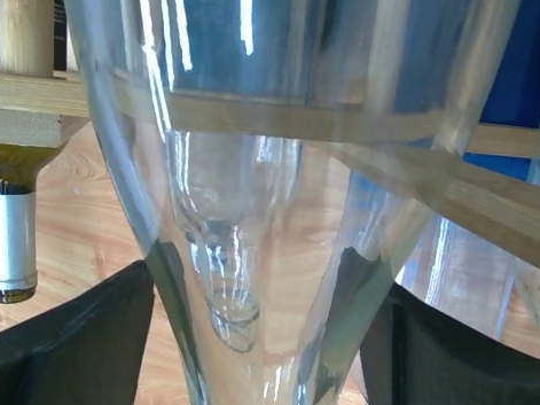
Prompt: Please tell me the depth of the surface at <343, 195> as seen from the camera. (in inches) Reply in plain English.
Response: From the viewpoint of this photo, the surface at <343, 195> is 3.6 inches away.

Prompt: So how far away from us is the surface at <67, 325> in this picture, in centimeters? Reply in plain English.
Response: In camera coordinates, the surface at <67, 325> has a depth of 9.3 centimeters.

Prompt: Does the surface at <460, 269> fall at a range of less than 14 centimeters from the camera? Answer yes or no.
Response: No.

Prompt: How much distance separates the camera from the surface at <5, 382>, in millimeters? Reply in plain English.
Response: The distance from the camera to the surface at <5, 382> is 67 millimeters.

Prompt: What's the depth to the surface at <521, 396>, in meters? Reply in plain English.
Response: From the lens, the surface at <521, 396> is about 0.049 meters away.

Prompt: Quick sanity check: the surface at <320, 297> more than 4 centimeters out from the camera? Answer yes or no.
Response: Yes.

